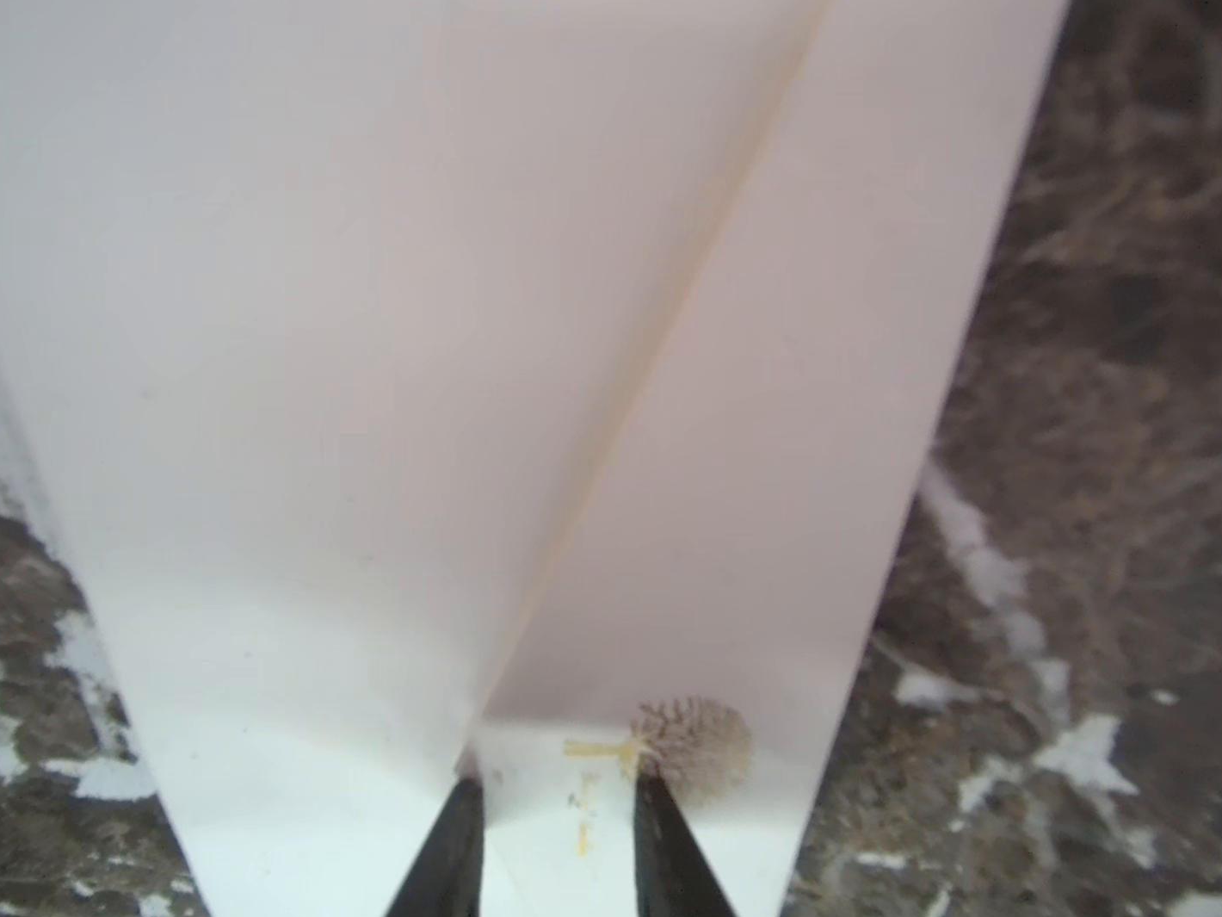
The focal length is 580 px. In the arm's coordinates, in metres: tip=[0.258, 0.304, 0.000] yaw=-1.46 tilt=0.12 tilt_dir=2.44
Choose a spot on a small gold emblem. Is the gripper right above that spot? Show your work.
Small gold emblem: pixel (694, 746)
Where the gripper would land: (548, 763)
Offset right in the image ≈ 0.023 m
Offset up in the image ≈ 0.007 m
Image right, in the arm's axes = (cos(yaw), sin(yaw)) = (cos(-1.46), sin(-1.46)) = (0.111, -0.994)
Image up, in the arm's axes = (-sin(yaw), cos(yaw)) = (0.994, 0.111)
Move = offset right × image right + offset up × image up = 0.023 × (0.111, -0.994) + 0.007 × (0.994, 0.111) = (0.010, -0.022) m
New position = tip + move = (0.258, 0.304) + (0.010, -0.022) = (0.268, 0.282) m
Length of the move = √(0.010² + (-0.022)²) = 0.024 m
Lined up (within 0.02 m)? 0.024 ≥ 0.02, so no
